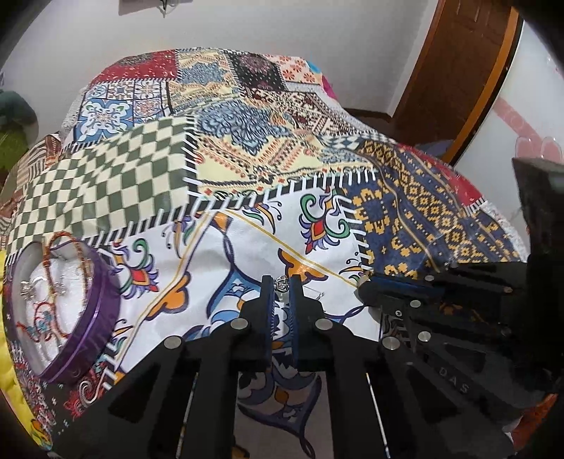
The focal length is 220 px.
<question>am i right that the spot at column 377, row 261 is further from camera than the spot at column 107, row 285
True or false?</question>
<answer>True.</answer>
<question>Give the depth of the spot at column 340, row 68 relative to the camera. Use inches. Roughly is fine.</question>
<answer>52 inches or so.</answer>
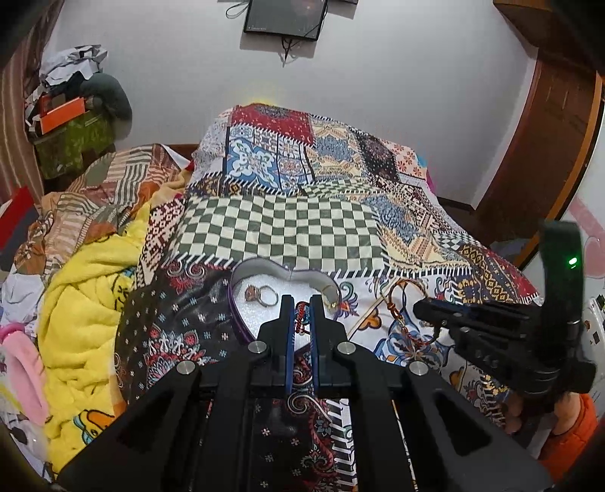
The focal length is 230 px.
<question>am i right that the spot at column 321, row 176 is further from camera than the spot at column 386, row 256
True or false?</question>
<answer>True.</answer>
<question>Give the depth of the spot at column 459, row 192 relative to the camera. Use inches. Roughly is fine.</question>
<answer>73 inches or so.</answer>
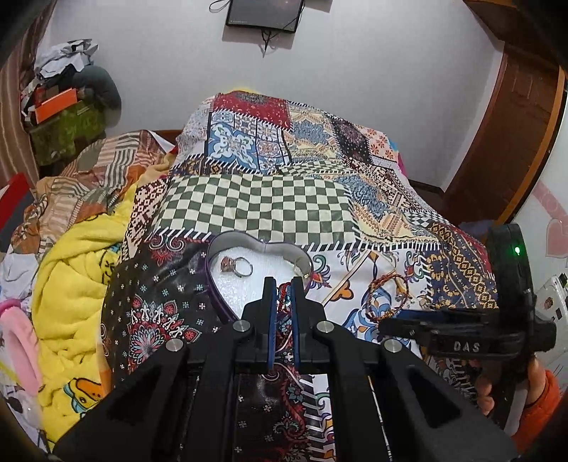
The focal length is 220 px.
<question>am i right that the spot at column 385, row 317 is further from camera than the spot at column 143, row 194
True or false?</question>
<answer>False.</answer>
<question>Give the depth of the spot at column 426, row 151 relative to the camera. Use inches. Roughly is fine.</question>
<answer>64 inches or so.</answer>
